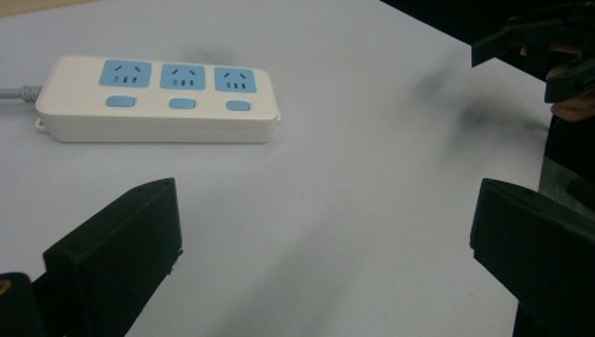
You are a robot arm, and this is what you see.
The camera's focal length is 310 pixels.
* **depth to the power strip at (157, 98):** 0.23 m
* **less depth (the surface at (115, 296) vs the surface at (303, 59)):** the surface at (115, 296)
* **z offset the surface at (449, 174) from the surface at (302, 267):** 0.09 m
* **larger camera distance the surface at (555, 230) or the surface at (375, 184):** the surface at (375, 184)
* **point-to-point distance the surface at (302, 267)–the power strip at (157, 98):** 0.16 m
